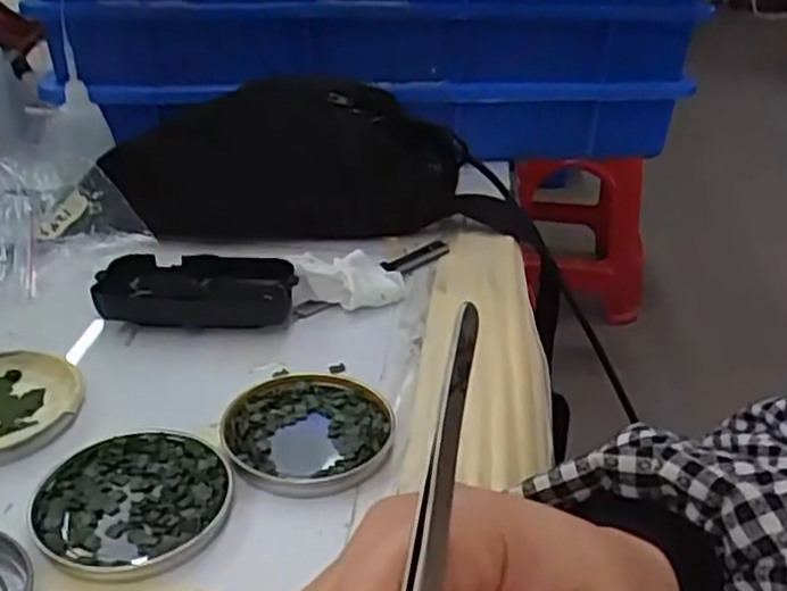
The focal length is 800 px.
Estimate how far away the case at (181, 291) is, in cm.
46.5
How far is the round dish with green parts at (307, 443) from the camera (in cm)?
37.5
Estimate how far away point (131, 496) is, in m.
0.329
